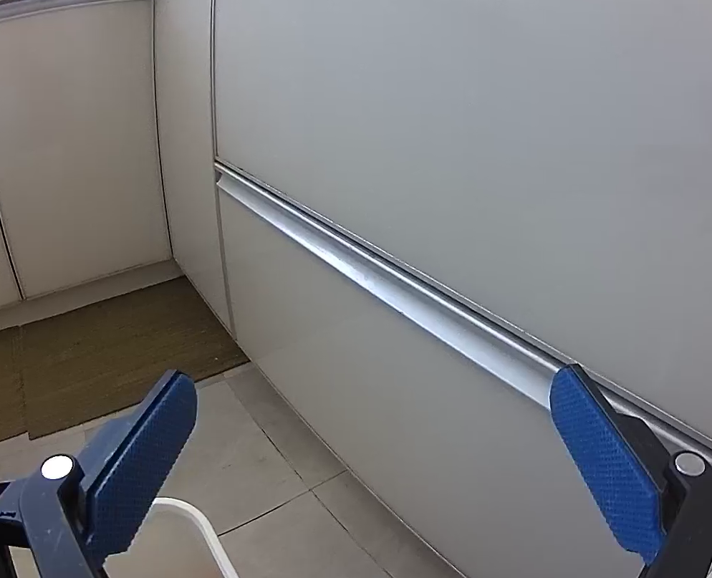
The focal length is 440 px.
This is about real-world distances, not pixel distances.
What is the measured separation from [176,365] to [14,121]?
60.7cm

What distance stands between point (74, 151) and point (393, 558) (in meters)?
0.937

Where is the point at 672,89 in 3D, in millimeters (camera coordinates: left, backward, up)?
(-142, -145, 86)

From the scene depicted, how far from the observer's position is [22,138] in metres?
0.671

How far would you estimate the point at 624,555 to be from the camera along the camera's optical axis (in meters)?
0.225

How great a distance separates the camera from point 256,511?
567 millimetres

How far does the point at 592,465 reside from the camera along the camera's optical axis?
0.082 m

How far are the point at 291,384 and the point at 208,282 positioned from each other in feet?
1.029

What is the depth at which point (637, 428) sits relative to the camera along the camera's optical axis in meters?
0.075

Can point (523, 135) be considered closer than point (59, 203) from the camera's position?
Yes

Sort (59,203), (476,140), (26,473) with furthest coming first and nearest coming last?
(59,203)
(26,473)
(476,140)

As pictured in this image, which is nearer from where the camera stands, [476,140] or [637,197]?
[637,197]

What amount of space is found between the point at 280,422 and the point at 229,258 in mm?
288

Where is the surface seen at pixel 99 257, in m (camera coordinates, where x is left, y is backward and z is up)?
(0.597, -0.902, 0.061)

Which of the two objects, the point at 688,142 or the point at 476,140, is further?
the point at 476,140

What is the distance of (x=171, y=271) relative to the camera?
105.3 cm

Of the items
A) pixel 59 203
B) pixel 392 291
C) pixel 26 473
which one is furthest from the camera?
pixel 59 203

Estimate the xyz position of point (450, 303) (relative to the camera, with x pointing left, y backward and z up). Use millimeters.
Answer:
(-65, -302, -10)

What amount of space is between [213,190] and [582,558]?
65.2 cm

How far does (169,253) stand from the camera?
1.017 meters

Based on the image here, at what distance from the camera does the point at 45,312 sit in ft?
2.873

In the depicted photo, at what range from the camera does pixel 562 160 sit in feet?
0.671

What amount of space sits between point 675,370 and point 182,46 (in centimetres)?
77.2
